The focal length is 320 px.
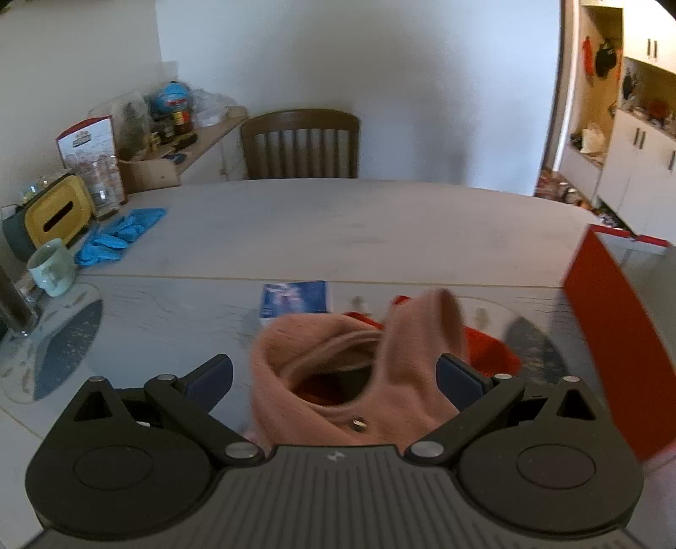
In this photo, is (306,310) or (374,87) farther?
(374,87)

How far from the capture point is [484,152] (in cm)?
116.1

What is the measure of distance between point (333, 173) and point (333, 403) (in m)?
1.104

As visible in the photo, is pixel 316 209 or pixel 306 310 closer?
pixel 306 310

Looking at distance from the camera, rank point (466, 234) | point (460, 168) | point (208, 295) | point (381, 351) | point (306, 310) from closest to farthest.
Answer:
1. point (381, 351)
2. point (306, 310)
3. point (208, 295)
4. point (466, 234)
5. point (460, 168)

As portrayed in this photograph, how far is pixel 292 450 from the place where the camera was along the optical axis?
0.200 ft

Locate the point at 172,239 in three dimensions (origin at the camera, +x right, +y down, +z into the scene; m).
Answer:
(-0.282, -0.073, 0.496)

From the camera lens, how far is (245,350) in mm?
326

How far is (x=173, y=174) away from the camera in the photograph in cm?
66.9

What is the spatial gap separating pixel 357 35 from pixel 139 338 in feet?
3.829

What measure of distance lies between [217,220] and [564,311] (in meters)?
0.568

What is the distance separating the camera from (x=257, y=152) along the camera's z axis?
3.813 ft

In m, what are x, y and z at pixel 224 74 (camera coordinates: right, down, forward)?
(-0.439, -0.823, 1.011)

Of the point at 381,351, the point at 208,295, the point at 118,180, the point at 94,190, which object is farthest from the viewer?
the point at 118,180

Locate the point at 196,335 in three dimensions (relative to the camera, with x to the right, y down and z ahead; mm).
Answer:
(-162, 62, 344)

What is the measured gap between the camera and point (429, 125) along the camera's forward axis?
43.93 inches

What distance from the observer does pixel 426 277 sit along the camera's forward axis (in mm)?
402

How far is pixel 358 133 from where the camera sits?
3.489 feet

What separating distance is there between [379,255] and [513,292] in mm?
194

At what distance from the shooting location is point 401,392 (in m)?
0.206

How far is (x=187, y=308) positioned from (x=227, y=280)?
0.220 feet

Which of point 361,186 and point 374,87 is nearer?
point 361,186

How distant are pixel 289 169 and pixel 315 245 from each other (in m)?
0.865
